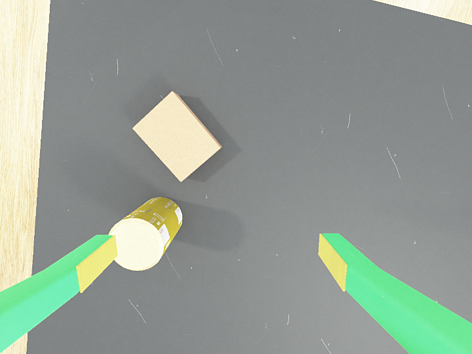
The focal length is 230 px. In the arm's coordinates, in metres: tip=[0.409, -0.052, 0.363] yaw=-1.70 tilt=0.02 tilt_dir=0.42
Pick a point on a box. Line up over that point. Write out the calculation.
Box: pixel (177, 136)
Where the gripper would land: (232, 168)
Error right in the image ≈ -0.082 m
Error up in the image ≈ 0.054 m
Image right, in the arm's axes = (cos(yaw), sin(yaw)) = (cos(-1.70), sin(-1.70)) = (-0.129, -0.992)
Image up, in the arm's axes = (-sin(yaw), cos(yaw)) = (0.992, -0.129)
Move = error right × image right + error up × image up = -0.082 × (-0.129, -0.992) + 0.054 × (0.992, -0.129) = (0.064, 0.074) m
Target = tip + move = (0.409, -0.052) + (0.064, 0.074) = (0.473, 0.022) m
Distance to move = √(0.064² + 0.074²) = 0.098 m
Lined up before moving (within 0.02 m)? 0.098 ≥ 0.02, so no
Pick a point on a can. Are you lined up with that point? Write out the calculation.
Can: pixel (146, 233)
Where the gripper would land: (232, 168)
Error right in the image ≈ -0.107 m
Error up in the image ≈ -0.068 m
Image right, in the arm's axes = (cos(yaw), sin(yaw)) = (cos(-1.70), sin(-1.70)) = (-0.129, -0.992)
Image up, in the arm's axes = (-sin(yaw), cos(yaw)) = (0.992, -0.129)
Move = error right × image right + error up × image up = -0.107 × (-0.129, -0.992) + (-0.068) × (0.992, -0.129) = (-0.054, 0.115) m
Target = tip + move = (0.409, -0.052) + (-0.054, 0.115) = (0.355, 0.063) m
Distance to move = √((-0.054)² + 0.115²) = 0.127 m
Lined up (within 0.02 m)? 0.127 ≥ 0.02, so no
